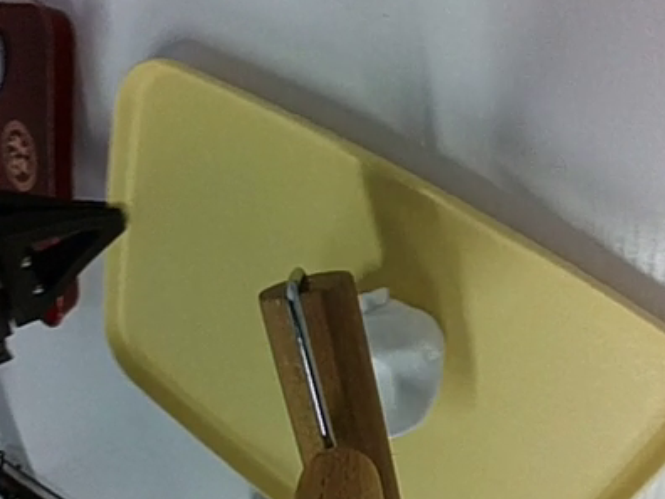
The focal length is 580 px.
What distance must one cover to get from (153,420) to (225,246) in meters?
0.177

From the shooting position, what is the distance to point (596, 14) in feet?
0.574

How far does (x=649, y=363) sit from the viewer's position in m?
0.195

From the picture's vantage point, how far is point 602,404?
0.210 metres

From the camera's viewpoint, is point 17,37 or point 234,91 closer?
point 234,91

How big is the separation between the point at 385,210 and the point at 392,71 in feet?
0.190

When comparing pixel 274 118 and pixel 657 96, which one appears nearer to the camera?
pixel 657 96

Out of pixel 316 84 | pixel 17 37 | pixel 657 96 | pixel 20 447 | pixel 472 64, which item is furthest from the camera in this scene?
pixel 20 447

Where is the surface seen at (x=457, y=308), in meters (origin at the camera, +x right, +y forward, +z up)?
(0.052, 0.236, -0.024)

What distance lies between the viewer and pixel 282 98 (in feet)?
0.842

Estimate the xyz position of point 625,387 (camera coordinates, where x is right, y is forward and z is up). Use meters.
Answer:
(0.115, 0.202, -0.052)

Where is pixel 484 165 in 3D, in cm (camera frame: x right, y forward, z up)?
(5.8, 21.5, 3.2)

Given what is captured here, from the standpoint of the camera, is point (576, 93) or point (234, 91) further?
point (234, 91)

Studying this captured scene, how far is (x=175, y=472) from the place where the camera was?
405mm

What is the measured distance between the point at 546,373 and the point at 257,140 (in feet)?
0.544

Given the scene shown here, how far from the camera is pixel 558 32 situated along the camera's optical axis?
0.185 metres

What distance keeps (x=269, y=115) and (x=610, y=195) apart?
0.149 metres

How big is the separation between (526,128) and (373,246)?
0.275 feet

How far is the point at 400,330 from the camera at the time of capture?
0.766 ft

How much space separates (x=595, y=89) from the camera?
183 millimetres

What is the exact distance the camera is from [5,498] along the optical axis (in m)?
0.631

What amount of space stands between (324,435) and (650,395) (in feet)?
0.437

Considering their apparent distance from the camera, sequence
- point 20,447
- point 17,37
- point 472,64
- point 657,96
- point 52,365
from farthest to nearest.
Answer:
point 20,447 → point 52,365 → point 17,37 → point 472,64 → point 657,96
